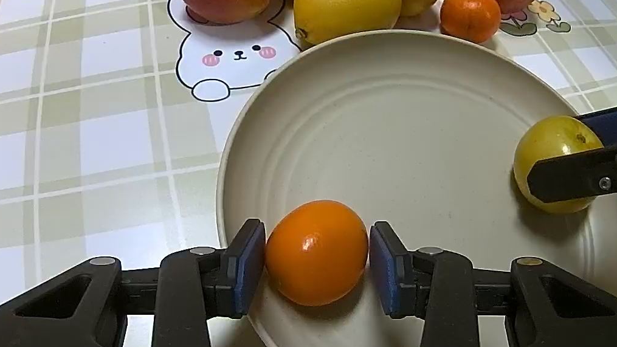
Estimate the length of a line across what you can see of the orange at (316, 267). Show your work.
Physical span: about 3.6 cm
Edges: (316, 200), (316, 307)
Apparent span = 307 - 200 = 107 px
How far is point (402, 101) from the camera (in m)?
0.231
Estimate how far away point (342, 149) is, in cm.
21.0
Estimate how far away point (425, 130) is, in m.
0.224
